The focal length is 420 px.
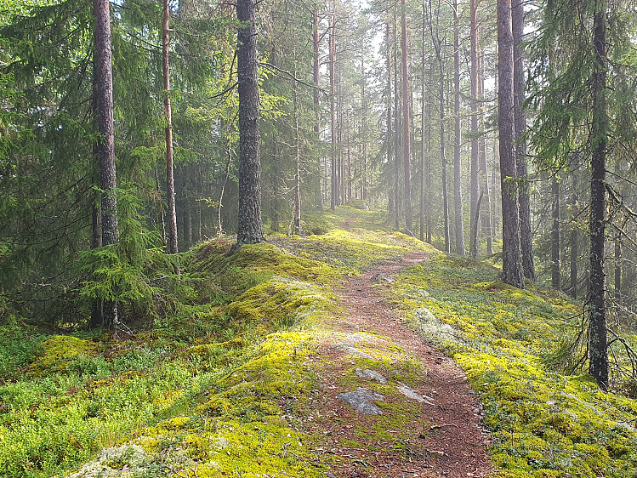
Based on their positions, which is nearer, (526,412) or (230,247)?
(526,412)

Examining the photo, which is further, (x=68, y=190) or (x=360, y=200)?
(x=360, y=200)

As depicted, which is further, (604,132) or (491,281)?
(491,281)

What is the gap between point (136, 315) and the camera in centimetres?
962

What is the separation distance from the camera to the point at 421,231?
103 feet

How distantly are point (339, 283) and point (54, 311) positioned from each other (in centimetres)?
712

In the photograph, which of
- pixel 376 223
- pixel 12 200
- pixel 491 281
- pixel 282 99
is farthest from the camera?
pixel 376 223

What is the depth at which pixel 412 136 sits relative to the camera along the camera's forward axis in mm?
33338

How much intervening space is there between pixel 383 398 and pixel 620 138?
17.9ft

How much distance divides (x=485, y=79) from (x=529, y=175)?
885 inches

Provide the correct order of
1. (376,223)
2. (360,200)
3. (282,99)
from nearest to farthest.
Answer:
(282,99) → (376,223) → (360,200)

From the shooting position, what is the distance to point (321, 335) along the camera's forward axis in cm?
751

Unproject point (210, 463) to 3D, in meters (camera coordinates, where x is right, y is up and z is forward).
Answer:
(-0.88, -1.87, 3.56)

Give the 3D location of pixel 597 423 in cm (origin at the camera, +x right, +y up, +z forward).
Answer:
(341, -225, 477)

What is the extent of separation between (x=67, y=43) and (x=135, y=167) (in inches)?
128

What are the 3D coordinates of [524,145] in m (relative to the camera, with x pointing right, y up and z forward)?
(7.22, 3.29, 13.91)

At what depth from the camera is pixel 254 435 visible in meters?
4.23

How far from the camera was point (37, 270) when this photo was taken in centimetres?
1115

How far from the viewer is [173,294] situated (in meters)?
9.95

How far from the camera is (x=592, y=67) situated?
6104 millimetres

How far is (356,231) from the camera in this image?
1110 inches

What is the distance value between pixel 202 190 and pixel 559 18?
19368mm

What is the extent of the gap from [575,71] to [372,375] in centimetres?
573
